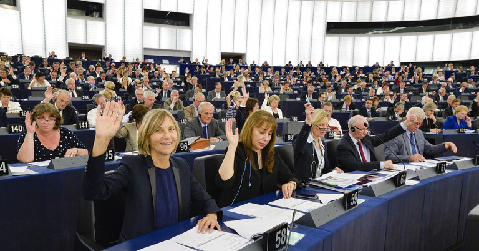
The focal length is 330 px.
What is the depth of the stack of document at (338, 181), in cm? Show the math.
Edge pixels: (308, 182), (362, 187)
Real span ≈ 35.8 cm
Apparent span = √((362 - 308)² + (187 - 182)²) = 54 px
Distance from the camera = focal length · real span / apparent span = 330 · 35.8 / 54 = 218.8 cm
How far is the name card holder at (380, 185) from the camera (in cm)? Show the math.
Edge pixels: (359, 193), (406, 172)
Real span ≈ 32.0 cm
Apparent span = √((406 - 359)² + (193 - 172)²) = 51 px
Distance from the camera = focal length · real span / apparent span = 330 · 32.0 / 51 = 207.1 cm
